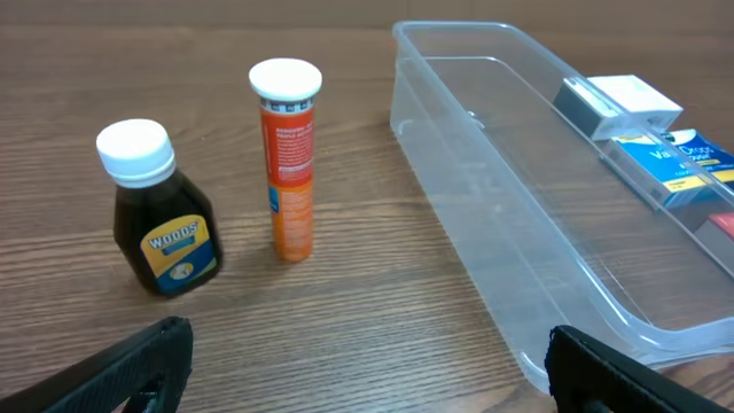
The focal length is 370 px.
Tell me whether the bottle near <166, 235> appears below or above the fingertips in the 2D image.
above
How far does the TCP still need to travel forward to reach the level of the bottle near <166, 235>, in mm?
approx. 101 mm
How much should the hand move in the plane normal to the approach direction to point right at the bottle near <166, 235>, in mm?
left: 108 mm; down: 29 mm
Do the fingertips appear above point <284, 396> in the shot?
yes
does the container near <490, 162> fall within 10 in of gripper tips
yes
